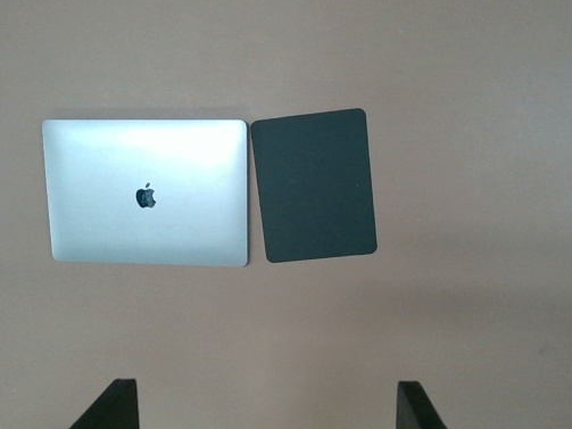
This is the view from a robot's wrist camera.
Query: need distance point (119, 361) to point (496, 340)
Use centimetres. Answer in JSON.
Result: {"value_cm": 58.4}
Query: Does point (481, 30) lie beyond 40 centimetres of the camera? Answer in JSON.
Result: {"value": true}
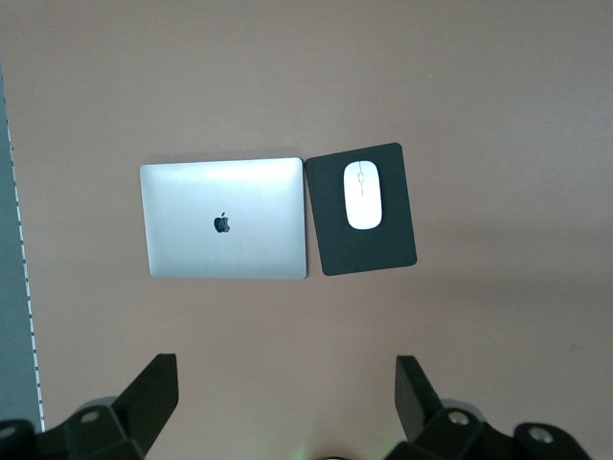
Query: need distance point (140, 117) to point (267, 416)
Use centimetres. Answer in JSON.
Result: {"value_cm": 61.1}
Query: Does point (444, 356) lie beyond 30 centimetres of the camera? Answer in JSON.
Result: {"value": true}
